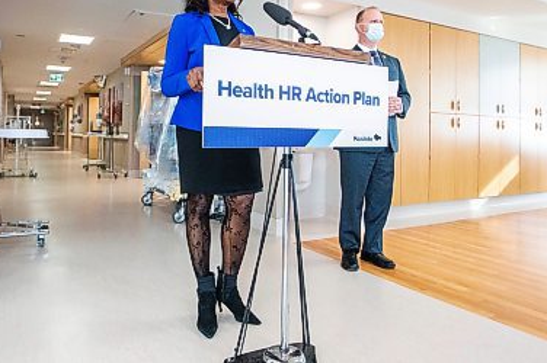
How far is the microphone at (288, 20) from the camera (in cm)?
139.5
